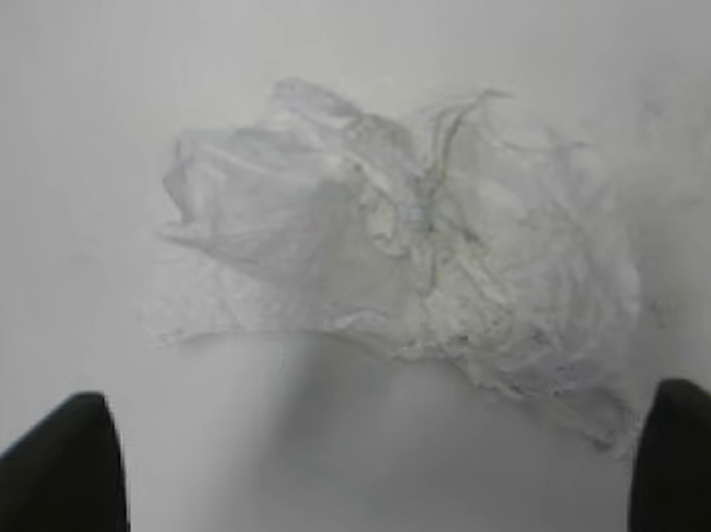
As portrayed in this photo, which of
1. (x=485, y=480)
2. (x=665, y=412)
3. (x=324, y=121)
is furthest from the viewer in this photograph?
(x=485, y=480)

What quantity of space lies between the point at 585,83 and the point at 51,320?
0.408 feet

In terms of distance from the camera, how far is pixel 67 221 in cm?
21.3

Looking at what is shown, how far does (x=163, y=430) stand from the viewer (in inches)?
8.62

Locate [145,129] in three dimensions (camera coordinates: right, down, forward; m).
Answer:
(-0.044, -0.029, 0.209)

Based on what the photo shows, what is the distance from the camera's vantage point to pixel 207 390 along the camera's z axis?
0.712ft

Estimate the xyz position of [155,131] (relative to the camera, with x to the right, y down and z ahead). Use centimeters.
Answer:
(-4.2, -2.8, 20.9)

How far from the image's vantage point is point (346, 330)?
0.699 ft

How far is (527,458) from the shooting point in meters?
0.216

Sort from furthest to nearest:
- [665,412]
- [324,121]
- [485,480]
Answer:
1. [485,480]
2. [324,121]
3. [665,412]

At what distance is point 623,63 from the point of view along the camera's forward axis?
0.662 ft

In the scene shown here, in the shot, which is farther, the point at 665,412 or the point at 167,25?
the point at 167,25

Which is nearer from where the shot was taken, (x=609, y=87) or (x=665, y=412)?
(x=665, y=412)

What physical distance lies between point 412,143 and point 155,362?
0.074 metres

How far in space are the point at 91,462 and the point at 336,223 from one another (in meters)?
0.105

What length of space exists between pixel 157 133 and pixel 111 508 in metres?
0.110

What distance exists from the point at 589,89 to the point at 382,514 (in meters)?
0.103

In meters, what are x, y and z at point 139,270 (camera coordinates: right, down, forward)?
(-0.046, 0.001, 0.214)

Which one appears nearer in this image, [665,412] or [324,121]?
[665,412]

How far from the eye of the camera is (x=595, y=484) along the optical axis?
216 mm

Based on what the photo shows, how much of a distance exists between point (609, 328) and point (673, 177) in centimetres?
3.5

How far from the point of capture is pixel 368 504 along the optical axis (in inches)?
8.63

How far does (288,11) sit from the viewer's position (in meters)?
0.204
